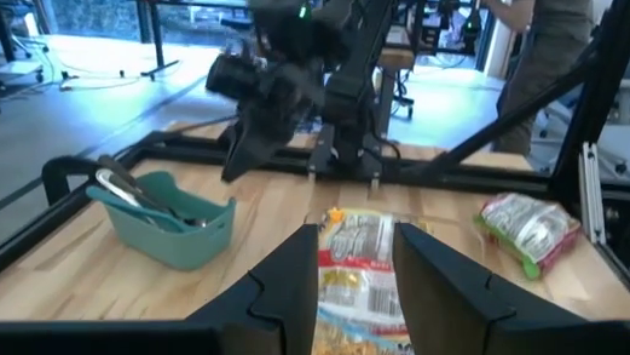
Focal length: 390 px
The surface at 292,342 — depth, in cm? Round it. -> Estimated at 6 cm.
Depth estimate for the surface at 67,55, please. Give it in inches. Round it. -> 180 in, roughly.
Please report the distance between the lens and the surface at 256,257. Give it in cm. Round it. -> The camera is 49 cm from the surface at 256,257.
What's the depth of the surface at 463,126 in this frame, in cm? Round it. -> Looks like 309 cm.
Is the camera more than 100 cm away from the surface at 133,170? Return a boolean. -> False
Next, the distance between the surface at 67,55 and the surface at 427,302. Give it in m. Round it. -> 5.54 m or so.
